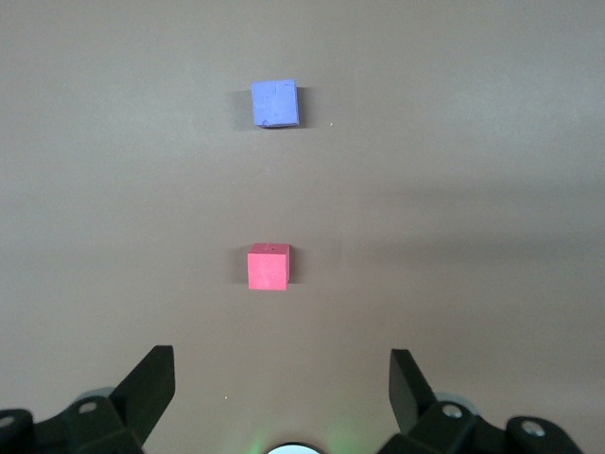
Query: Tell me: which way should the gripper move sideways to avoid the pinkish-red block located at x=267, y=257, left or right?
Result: right
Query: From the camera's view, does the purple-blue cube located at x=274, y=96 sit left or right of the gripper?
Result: left
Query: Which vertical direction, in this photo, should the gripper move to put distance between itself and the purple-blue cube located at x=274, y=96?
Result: down
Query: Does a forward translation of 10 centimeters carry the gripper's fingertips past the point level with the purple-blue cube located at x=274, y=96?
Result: no
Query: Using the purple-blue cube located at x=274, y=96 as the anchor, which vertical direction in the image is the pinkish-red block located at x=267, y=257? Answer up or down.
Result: down
